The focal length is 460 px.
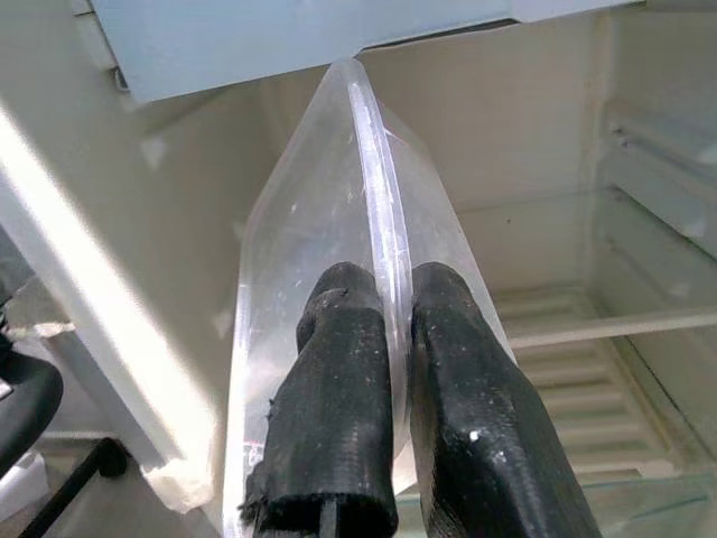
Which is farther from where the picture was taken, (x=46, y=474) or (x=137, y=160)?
(x=46, y=474)

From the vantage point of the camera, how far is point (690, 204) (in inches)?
13.91

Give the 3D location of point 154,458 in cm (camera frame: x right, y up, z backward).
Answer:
(-12.2, -11.6, -27.1)

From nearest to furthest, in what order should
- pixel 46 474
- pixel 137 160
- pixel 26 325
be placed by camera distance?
pixel 26 325 → pixel 137 160 → pixel 46 474

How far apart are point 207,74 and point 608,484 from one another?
0.443 metres

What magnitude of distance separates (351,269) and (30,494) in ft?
4.335

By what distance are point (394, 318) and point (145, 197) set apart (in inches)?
9.75

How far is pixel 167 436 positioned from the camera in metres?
0.273

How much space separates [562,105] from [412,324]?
473 millimetres

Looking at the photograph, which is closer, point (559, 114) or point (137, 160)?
point (137, 160)

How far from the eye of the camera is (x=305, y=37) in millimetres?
215

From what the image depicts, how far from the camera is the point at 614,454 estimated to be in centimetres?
39.4

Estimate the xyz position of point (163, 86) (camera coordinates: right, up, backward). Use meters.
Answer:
(-0.101, 0.092, -0.236)

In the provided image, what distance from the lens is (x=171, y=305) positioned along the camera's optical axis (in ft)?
0.954

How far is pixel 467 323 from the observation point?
7.0cm

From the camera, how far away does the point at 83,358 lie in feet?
0.756

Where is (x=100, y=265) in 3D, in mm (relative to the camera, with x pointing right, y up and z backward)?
(-134, -1, -237)

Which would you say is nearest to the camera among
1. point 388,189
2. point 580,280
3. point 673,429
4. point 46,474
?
point 388,189

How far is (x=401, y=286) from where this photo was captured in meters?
0.083

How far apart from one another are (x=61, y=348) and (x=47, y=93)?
12.3 cm

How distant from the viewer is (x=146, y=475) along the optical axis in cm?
27.7

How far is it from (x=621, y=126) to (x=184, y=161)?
0.393m

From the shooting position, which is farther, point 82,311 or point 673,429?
point 673,429
